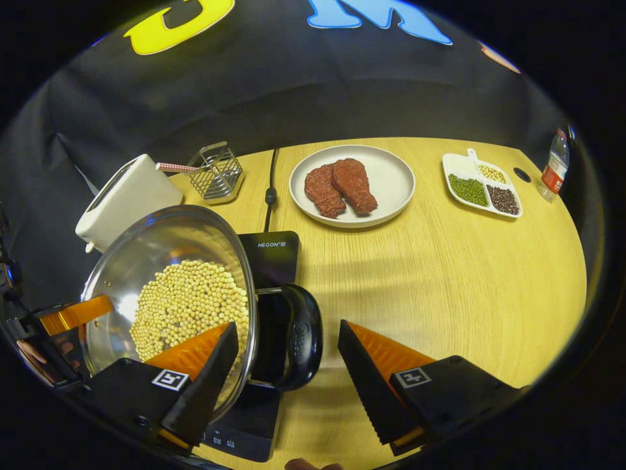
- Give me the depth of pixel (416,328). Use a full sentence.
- Measured from the camera, pixel (416,328) is 19.8 centimeters away.
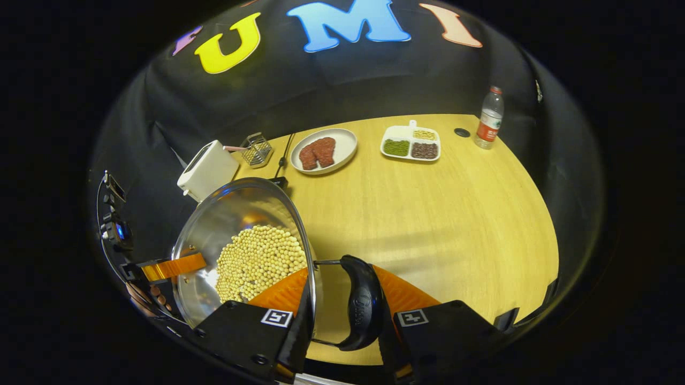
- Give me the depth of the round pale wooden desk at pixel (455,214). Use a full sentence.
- Measured from the camera, the round pale wooden desk at pixel (455,214) is 28.1 centimeters away.
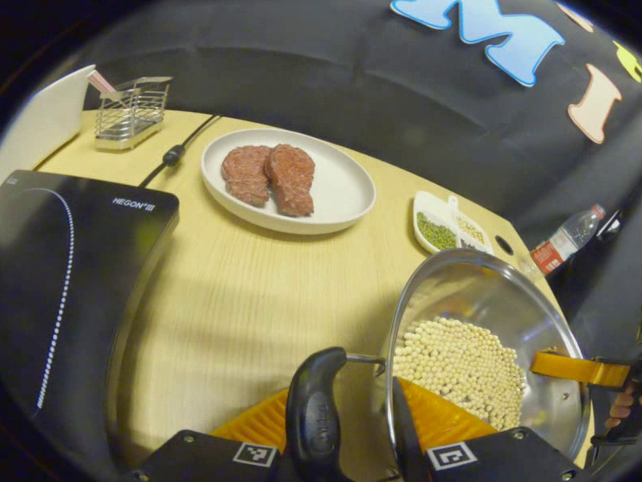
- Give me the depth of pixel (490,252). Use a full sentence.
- Measured from the camera, pixel (490,252) is 35.4 centimeters away.
